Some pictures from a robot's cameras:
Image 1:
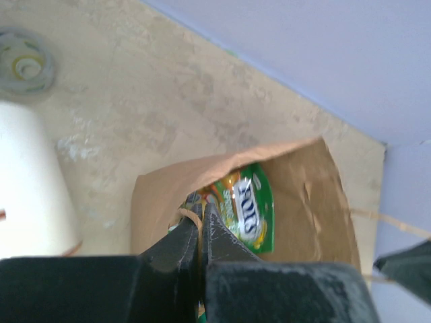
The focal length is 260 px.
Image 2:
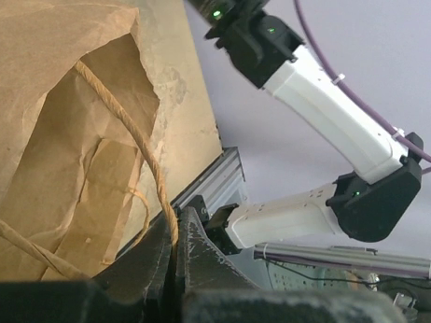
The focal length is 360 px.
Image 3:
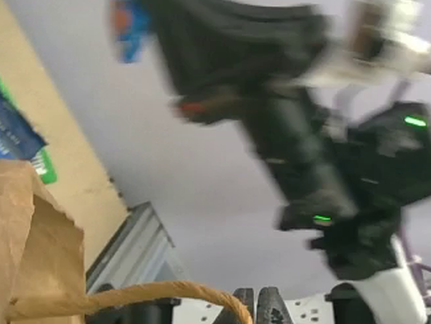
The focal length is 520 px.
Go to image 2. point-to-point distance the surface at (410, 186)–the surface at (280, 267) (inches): 25.9
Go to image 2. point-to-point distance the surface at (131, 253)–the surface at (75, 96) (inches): 10.4
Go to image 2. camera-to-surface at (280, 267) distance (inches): 40.3
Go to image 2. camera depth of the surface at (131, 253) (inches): 3.7
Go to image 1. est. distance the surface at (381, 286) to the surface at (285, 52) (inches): 29.6
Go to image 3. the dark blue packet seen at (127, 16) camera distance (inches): 14.3
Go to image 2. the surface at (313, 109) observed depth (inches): 17.1
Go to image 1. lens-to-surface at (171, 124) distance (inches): 21.9
